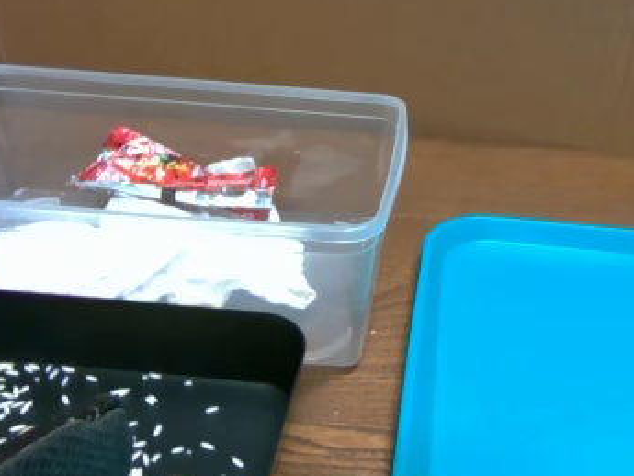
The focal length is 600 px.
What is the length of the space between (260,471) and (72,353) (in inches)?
4.87

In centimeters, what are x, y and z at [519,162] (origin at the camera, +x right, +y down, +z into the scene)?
(19.7, -7.3, 55.7)

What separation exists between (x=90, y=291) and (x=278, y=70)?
351mm

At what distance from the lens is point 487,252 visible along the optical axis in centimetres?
42.2

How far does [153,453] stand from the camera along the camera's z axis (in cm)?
29.4

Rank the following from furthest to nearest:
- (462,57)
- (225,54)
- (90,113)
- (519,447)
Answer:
1. (225,54)
2. (462,57)
3. (90,113)
4. (519,447)

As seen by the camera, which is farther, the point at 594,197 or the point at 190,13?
the point at 190,13

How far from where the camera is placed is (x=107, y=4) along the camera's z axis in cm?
60.8

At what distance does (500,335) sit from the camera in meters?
0.35

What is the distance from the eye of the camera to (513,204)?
48.7cm

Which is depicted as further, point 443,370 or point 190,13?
point 190,13

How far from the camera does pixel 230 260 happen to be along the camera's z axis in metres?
0.29

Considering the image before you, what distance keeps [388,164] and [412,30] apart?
0.24m

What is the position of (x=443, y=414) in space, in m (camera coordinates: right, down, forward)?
(0.065, 0.090, 0.300)

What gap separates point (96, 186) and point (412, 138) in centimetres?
30.6

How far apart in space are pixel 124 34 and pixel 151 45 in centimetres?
2.8

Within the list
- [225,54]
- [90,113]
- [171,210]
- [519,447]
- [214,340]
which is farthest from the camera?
[225,54]

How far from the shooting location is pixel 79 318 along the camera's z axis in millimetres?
321

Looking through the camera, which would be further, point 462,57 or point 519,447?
point 462,57

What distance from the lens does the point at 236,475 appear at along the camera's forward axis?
0.923 feet

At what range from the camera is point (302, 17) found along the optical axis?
0.57 metres

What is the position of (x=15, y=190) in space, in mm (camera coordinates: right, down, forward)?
(-230, -38, 506)

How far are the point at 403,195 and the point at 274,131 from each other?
0.13 metres
